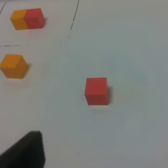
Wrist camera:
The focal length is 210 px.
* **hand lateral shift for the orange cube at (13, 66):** Left 0.198 m
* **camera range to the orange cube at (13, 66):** 0.467 m
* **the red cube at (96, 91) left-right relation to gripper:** Left
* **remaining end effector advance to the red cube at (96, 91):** 0.261 m
